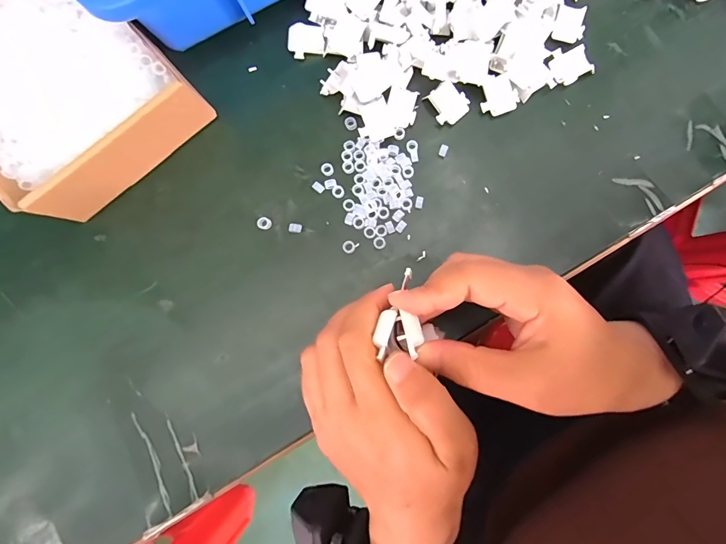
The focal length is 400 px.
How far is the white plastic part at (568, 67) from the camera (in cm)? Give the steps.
Endpoints: (550, 73), (586, 56)
True span ~ 3.2 cm
Apparent span = sqrt((586 - 550)**2 + (73 - 56)**2) = 40 px
Depth = focal length * true span / apparent span = 400 * 3.2 / 40 = 32.0 cm
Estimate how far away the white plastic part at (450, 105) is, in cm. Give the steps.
Endpoints: (433, 89), (460, 119)
True span ~ 3.2 cm
Apparent span = sqrt((460 - 433)**2 + (119 - 89)**2) = 40 px
Depth = focal length * true span / apparent span = 400 * 3.2 / 40 = 32.0 cm
